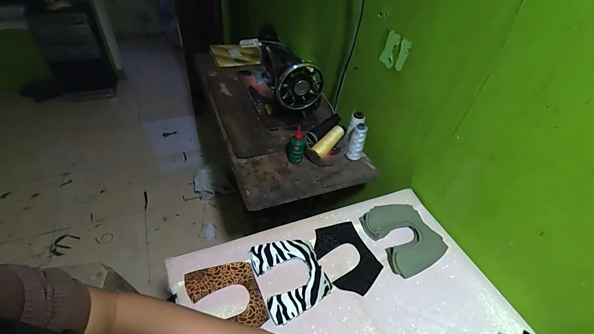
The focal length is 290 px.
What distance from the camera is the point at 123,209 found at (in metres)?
1.494

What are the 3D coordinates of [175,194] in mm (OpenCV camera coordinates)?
(-656, 151, 1593)

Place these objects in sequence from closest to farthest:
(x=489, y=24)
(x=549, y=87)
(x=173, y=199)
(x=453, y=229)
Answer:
(x=549, y=87)
(x=489, y=24)
(x=453, y=229)
(x=173, y=199)

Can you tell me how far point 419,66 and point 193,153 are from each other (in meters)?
1.469

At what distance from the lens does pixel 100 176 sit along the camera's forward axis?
5.262ft

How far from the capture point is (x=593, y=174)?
16.67 inches

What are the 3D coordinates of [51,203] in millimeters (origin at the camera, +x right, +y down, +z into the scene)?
(-1227, 182, 1470)

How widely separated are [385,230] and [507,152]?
0.930ft

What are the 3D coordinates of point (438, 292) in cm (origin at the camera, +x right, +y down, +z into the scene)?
(28.5, 25.3, 59.4)

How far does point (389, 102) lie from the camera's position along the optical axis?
88.6 cm

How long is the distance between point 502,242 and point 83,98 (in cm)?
251.3

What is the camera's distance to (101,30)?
1957 millimetres

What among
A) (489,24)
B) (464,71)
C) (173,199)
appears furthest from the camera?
(173,199)

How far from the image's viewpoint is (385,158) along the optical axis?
873mm

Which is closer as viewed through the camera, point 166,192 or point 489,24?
point 489,24

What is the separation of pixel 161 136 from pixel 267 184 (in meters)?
1.441

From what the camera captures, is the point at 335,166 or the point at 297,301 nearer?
the point at 297,301

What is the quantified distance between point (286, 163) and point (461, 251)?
1.557ft

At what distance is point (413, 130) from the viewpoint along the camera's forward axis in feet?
2.478

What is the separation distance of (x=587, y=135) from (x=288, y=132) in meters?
0.647

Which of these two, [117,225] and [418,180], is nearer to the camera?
[418,180]

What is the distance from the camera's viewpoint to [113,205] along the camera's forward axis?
58.88 inches

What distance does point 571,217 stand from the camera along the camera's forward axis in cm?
46.0
